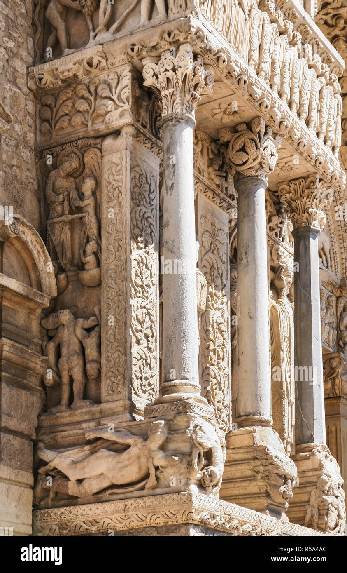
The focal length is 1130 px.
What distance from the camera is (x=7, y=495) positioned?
1051 centimetres

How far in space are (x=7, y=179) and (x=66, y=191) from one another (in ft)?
2.17

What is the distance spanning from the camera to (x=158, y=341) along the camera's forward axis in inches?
451

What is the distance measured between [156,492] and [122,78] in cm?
430

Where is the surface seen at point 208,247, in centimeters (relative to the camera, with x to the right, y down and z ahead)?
(41, -45, 1315)

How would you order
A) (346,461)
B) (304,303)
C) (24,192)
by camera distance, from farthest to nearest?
(346,461), (304,303), (24,192)

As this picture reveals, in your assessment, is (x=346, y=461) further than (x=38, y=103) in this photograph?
Yes

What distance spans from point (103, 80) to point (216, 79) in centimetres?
120

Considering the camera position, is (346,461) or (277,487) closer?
(277,487)

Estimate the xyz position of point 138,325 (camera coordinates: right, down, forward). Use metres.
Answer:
(-0.34, 0.39, 11.17)

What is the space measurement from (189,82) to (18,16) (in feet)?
7.33

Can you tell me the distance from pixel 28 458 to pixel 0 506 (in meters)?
0.64

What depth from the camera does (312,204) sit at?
46.5ft

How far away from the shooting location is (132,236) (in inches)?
446

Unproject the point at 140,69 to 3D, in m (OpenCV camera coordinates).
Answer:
(-0.35, -2.25, 11.73)

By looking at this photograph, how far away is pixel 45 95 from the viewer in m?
12.2

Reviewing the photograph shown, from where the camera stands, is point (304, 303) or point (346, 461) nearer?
point (304, 303)

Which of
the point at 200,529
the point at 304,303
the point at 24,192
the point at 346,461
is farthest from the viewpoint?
the point at 346,461

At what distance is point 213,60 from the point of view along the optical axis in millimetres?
11547

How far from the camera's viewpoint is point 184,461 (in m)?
10.0

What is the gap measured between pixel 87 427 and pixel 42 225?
234 cm

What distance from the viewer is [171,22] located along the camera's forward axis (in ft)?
36.8

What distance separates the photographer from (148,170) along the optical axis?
38.8ft
